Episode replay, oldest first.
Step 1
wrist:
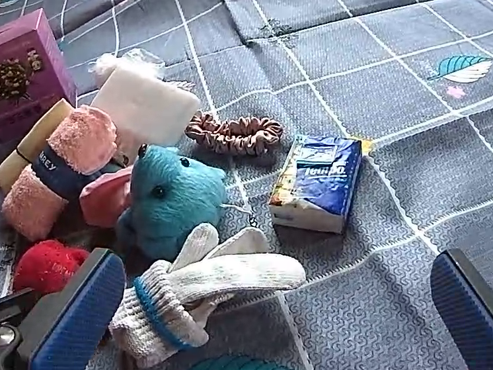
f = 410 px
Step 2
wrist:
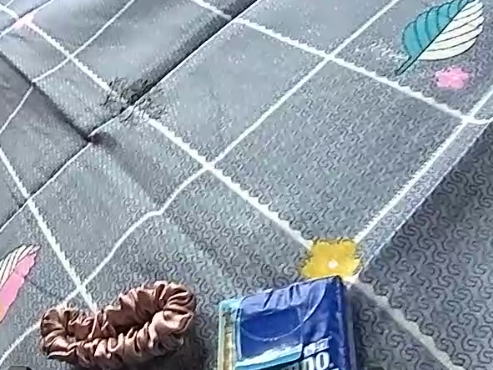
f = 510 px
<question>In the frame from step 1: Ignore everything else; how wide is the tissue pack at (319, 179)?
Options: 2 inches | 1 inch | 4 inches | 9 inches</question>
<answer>2 inches</answer>
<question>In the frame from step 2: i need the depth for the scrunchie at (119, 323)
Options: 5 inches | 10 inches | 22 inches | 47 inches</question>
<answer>10 inches</answer>
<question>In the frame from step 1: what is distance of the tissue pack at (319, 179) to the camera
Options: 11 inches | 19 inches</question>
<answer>11 inches</answer>
